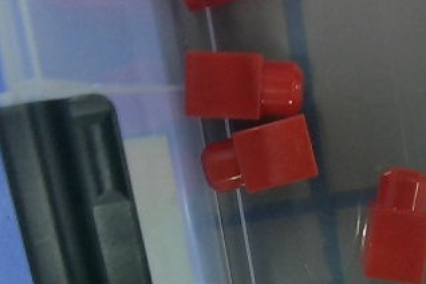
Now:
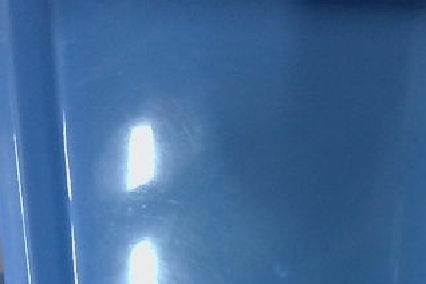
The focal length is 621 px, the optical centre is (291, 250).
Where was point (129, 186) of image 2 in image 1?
out of view
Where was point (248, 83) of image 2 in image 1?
out of view
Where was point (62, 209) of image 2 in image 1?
out of view
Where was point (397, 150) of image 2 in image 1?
hidden
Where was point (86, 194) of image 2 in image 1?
out of view
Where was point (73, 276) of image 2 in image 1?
out of view
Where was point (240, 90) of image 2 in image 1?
out of view
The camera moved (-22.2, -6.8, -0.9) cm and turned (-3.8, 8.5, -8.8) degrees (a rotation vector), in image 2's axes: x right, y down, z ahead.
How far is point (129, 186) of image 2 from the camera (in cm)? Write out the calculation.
In image 1: out of view, so can't triangulate
Depth by eye: about 31.0 cm
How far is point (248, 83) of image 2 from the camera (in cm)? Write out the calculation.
In image 1: out of view, so can't triangulate
Depth by eye: about 30.2 cm
